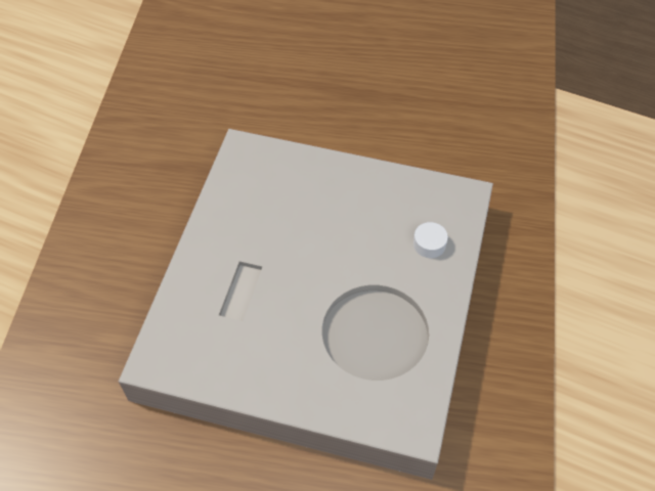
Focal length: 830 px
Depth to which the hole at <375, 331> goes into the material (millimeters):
6 millimeters
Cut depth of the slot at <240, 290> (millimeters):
4 millimeters
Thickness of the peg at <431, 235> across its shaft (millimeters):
16 millimeters
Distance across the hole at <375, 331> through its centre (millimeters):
50 millimeters
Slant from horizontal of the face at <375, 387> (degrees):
0 deg
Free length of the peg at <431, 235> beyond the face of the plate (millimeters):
8 millimeters
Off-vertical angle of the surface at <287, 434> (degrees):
0 deg
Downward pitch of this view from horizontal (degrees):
57 deg
